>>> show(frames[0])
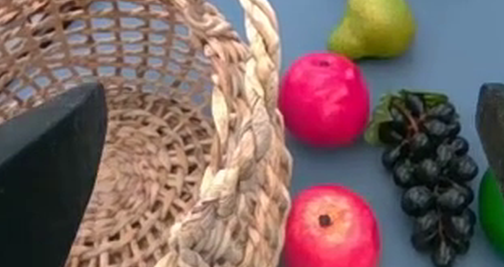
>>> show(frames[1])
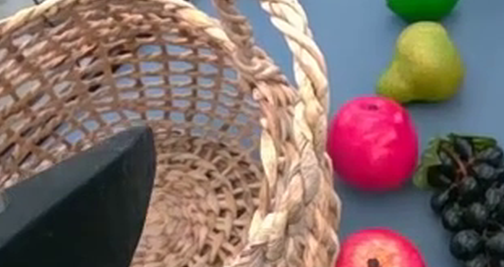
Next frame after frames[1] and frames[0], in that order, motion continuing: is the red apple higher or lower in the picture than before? higher
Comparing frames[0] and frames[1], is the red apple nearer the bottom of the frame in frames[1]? yes
